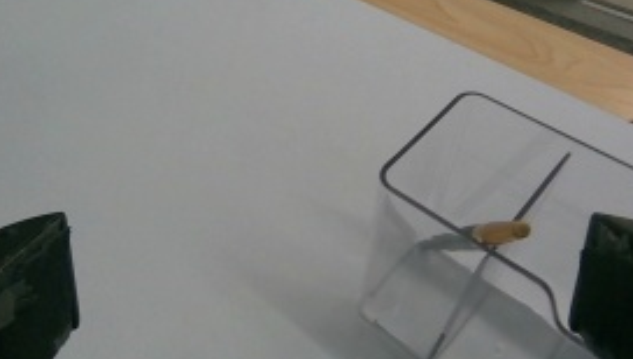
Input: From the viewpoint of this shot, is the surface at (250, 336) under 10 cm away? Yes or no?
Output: No
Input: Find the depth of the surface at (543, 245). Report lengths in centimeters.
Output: 22.2
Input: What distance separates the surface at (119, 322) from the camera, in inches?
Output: 9.5
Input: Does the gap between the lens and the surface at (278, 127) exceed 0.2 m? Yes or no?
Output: Yes
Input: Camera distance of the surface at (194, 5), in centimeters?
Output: 41.8
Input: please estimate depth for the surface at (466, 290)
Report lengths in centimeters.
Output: 17.4
